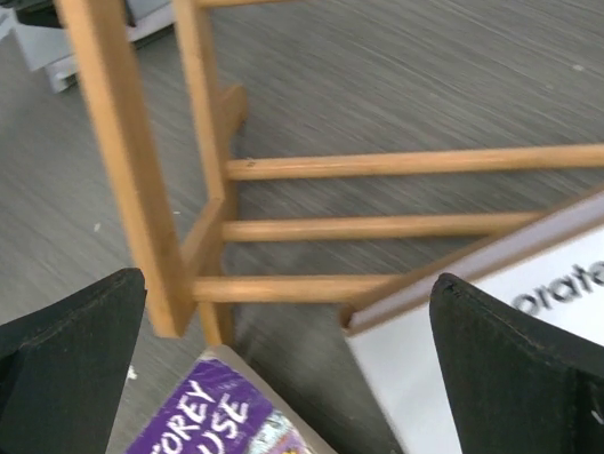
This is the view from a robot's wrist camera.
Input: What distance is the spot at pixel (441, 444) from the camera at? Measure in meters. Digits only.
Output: 0.241
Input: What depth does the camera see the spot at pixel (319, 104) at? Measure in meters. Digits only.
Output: 0.407
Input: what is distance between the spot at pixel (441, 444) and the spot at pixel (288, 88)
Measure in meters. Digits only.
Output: 0.293
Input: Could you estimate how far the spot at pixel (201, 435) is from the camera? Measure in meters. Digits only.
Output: 0.282
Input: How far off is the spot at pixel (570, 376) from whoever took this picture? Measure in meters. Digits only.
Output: 0.076
